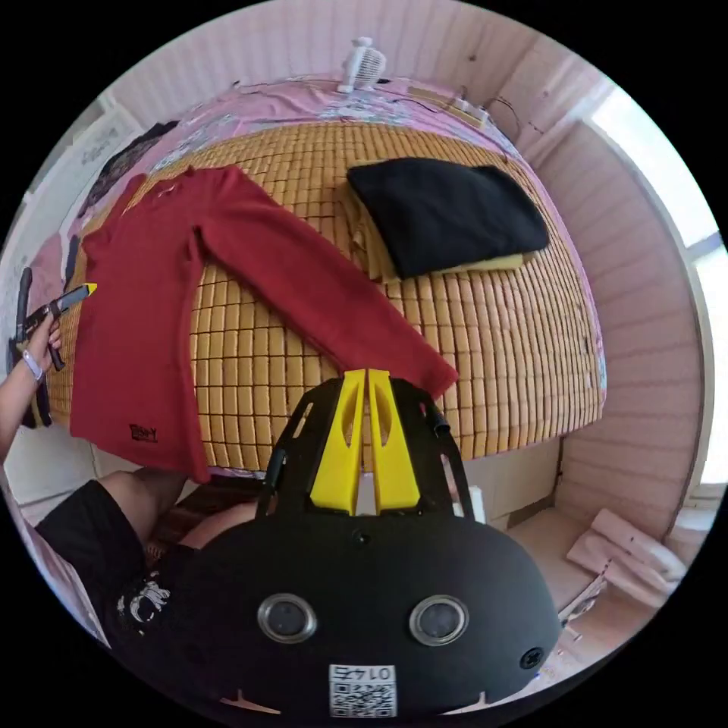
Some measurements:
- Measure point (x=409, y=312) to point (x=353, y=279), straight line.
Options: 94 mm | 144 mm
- 94 mm
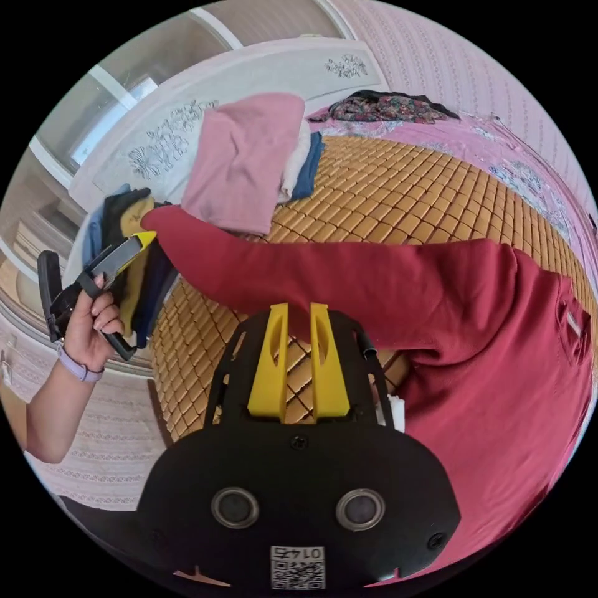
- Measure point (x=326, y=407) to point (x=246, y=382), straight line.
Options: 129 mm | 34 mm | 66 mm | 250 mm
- 34 mm
